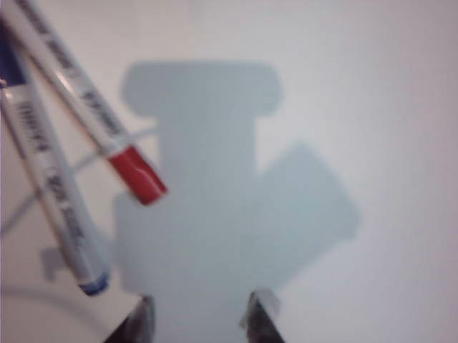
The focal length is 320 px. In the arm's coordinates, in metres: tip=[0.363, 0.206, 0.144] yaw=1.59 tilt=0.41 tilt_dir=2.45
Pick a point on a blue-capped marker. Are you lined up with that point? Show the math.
Blue-capped marker: at (29, 125)
Going straight down, the gripper lands at: (173, 192)
Gap right in the image ≈ -0.066 m
Gap up in the image ≈ 0.041 m
Image right, in the arm's axes = (cos(yaw), sin(yaw)) = (cos(1.59), sin(1.59)) = (-0.019, 1.000)
Image up, in the arm's axes = (-sin(yaw), cos(yaw)) = (-1.000, -0.019)
Move = gap right · image right + gap up · image up = -0.066 · (-0.019, 1.000) + 0.041 · (-1.000, -0.019) = (-0.040, -0.067) m
New position = tip + move = (0.363, 0.206) + (-0.040, -0.067) = (0.323, 0.139) m
Length of the move = √((-0.040)² + (-0.067)²) = 0.078 m
Lined up (within 0.02 m)? 0.078 ≥ 0.02, so no
